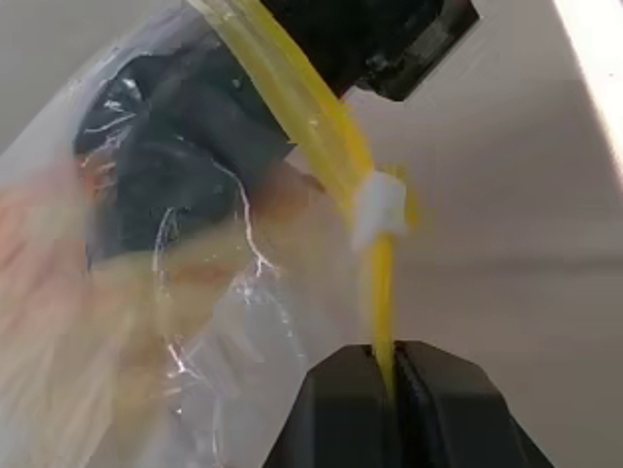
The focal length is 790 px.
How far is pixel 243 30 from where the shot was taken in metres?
0.144

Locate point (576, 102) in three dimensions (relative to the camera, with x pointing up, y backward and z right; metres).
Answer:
(0.044, -0.271, 0.089)

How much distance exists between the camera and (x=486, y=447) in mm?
70

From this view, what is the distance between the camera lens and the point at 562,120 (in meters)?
0.265

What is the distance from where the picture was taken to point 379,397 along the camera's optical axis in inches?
3.14

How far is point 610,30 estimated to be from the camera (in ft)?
0.978

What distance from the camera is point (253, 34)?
14.3cm

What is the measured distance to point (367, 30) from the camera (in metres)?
0.173

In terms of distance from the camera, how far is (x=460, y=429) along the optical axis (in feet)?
0.234

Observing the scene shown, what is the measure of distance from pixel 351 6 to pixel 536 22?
0.577 feet

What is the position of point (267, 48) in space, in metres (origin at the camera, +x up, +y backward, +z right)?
(0.032, -0.142, -0.008)

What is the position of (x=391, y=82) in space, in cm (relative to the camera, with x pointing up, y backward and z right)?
(3.5, -19.0, 1.9)

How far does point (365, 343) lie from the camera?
9.5 cm
